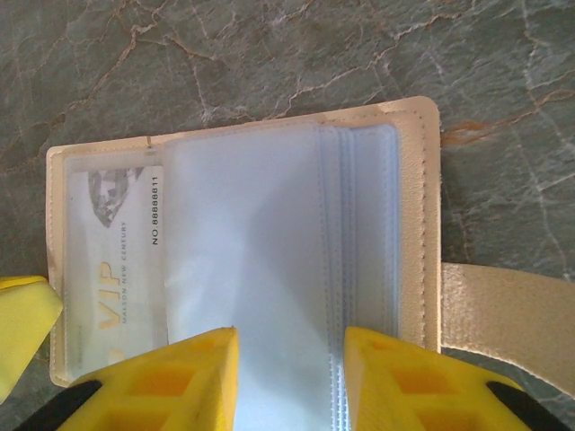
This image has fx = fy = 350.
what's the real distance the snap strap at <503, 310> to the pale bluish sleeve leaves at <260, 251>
6.4 cm
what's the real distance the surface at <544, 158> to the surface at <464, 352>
5.1 cm
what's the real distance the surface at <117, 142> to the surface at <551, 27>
14.3 cm
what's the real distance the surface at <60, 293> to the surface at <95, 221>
3.9 cm
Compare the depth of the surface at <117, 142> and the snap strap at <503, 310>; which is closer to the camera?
the snap strap at <503, 310>
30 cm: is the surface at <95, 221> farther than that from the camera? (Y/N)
N
